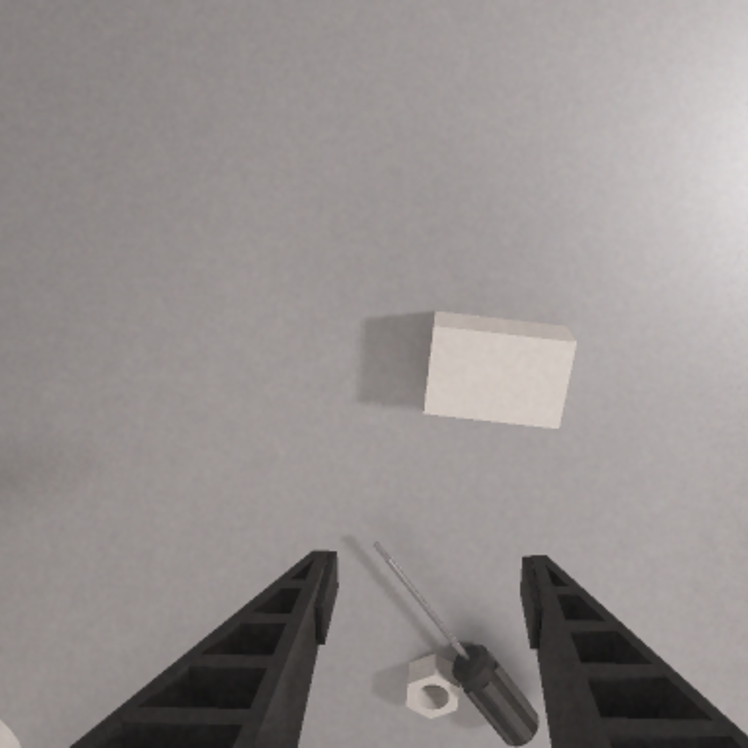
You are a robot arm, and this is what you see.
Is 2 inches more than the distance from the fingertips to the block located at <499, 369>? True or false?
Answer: False
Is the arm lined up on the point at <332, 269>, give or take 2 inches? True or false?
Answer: False
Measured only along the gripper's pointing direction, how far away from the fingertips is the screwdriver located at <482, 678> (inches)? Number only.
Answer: 3.9
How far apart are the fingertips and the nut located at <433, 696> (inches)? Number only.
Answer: 7.8
